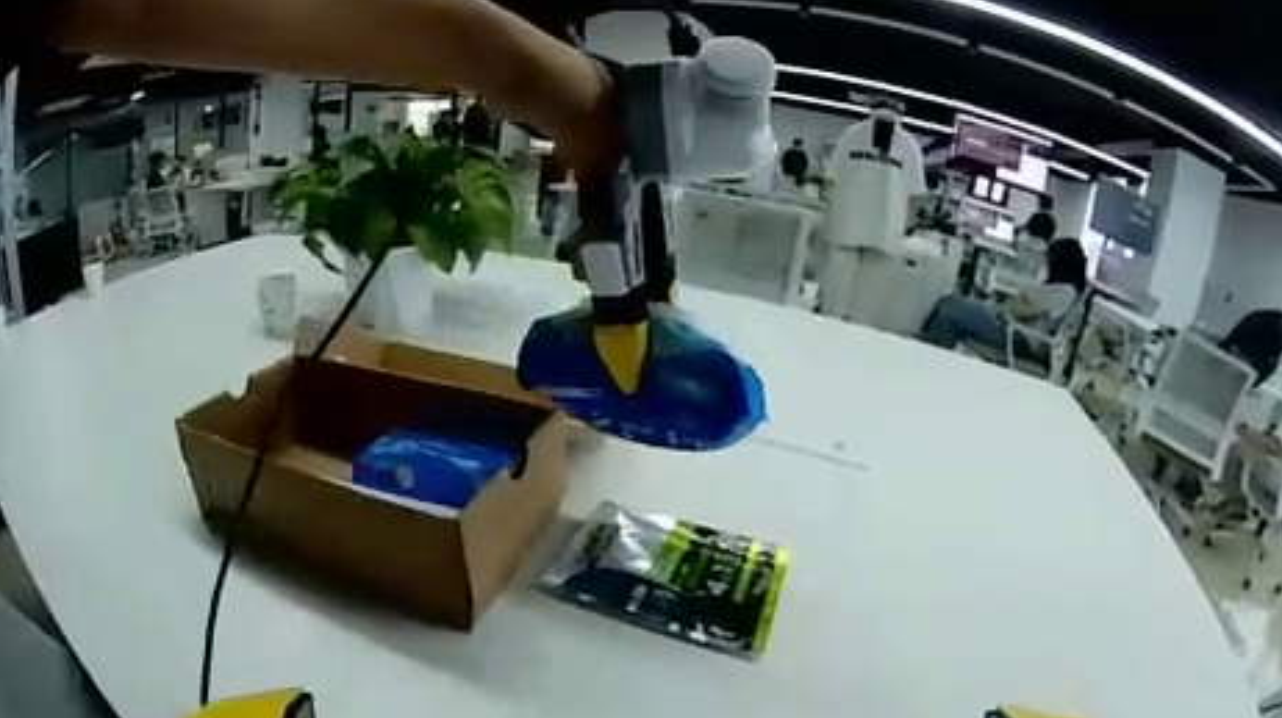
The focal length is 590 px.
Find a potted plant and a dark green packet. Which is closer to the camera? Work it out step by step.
Potted plant: at (392, 203), depth ≈ 68.5 cm
Dark green packet: at (670, 575), depth ≈ 41.2 cm
Comparison: 41.2 < 68.5
Answer: dark green packet
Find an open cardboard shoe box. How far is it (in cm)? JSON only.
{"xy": [356, 530], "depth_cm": 33.6}
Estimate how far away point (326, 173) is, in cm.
67.6
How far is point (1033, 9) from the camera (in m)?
2.60
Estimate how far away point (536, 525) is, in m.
0.42
